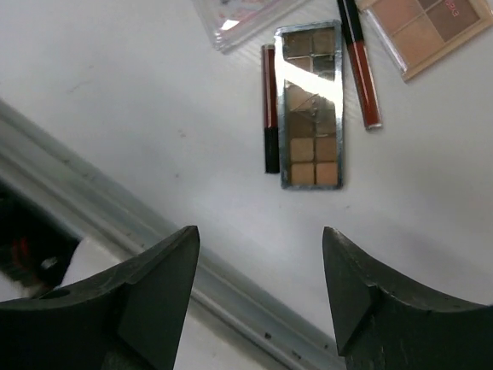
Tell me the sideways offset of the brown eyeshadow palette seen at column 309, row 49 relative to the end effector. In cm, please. Should be 3.4 centimeters to the right.
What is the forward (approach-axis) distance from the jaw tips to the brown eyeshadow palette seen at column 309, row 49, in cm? That'd be 17.3 centimeters.
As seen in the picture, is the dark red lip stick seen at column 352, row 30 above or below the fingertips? In the picture, the dark red lip stick seen at column 352, row 30 is above the fingertips.
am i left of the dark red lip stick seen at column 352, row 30 yes
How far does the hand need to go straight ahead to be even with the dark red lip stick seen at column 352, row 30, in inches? 6.7 inches from the fingertips.
